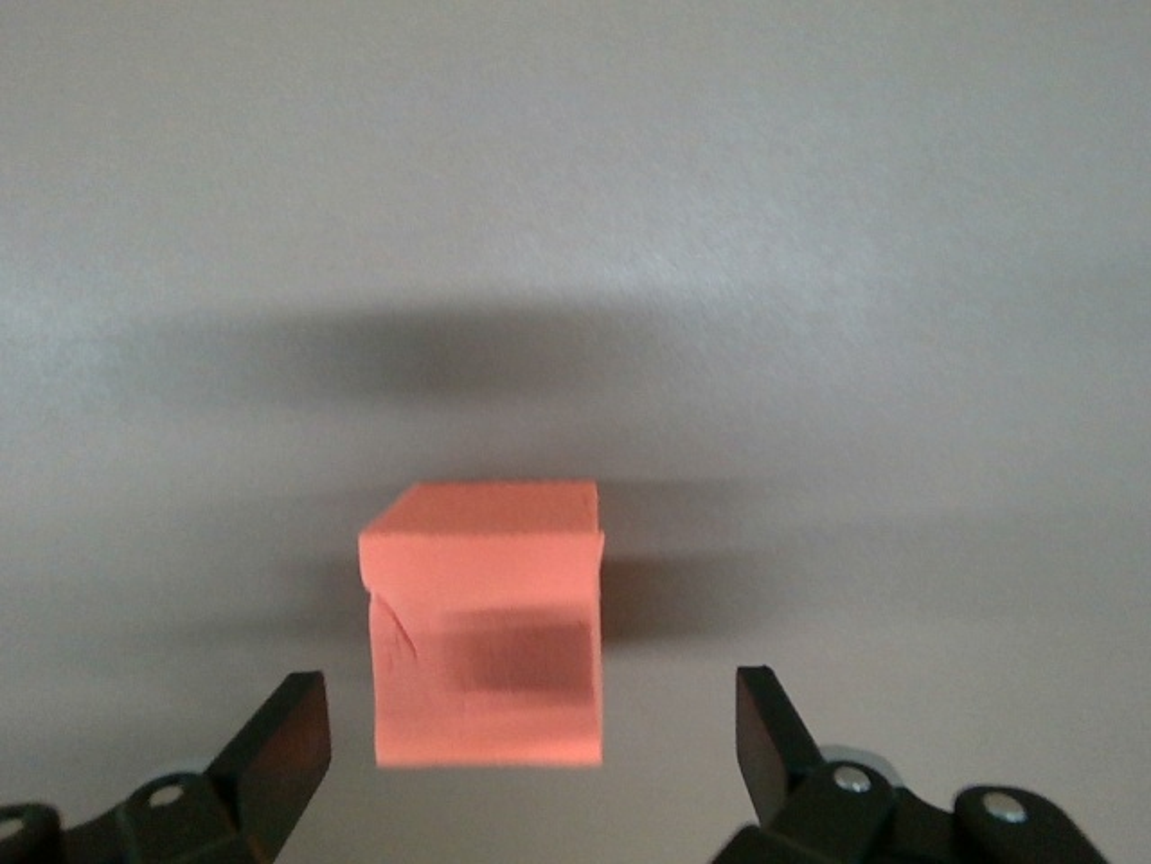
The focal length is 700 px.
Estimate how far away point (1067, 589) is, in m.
0.225
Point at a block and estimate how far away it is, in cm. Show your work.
Position in the image: (481, 571)
Edges: (371, 623), (599, 623)
Size in the image = 599 - 371 = 228 px
True size ~ 5.9 cm
Depth = focal length * true size / size in the image = 700 * 5.9 / 228 = 18.1 cm
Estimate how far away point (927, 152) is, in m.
0.206
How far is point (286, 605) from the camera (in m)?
0.231
